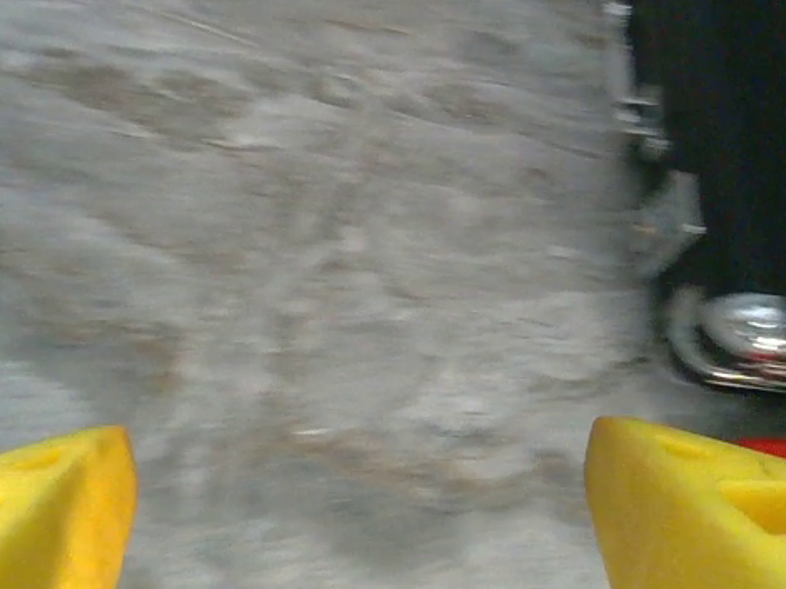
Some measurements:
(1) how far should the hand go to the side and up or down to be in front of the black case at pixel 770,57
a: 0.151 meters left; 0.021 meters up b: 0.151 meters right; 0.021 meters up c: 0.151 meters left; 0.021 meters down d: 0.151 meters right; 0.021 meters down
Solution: b: 0.151 meters right; 0.021 meters up
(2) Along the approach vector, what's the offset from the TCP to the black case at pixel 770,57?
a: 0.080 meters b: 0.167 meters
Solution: b: 0.167 meters
